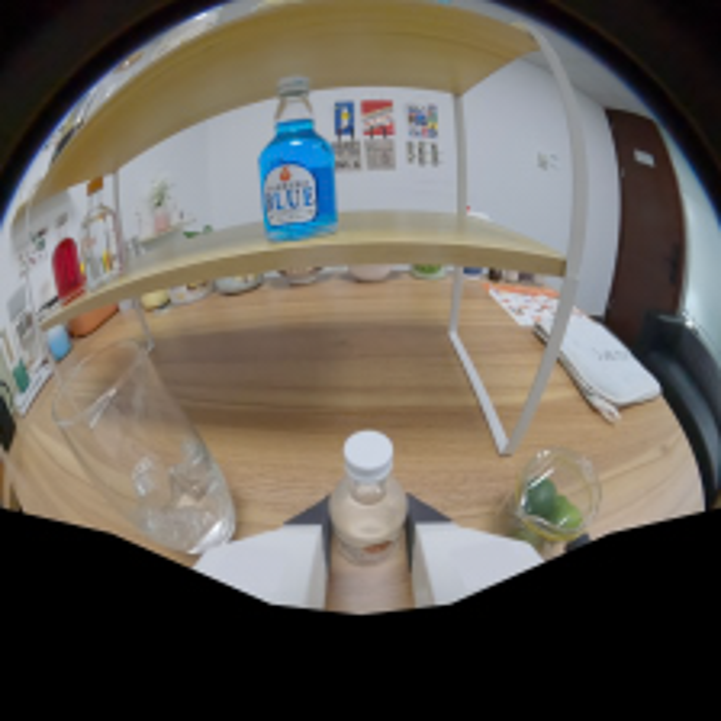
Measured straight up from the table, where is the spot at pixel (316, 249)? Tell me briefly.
It's 0.157 m up.

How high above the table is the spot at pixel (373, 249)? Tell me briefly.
Its height is 0.156 m.

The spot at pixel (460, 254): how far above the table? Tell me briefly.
It's 0.154 m up.

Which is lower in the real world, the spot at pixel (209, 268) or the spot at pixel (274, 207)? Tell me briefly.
The spot at pixel (209, 268) is lower.

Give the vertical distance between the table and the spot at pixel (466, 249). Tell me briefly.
It's 0.157 m up.

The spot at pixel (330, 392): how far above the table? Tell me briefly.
Its height is 0.000 m.

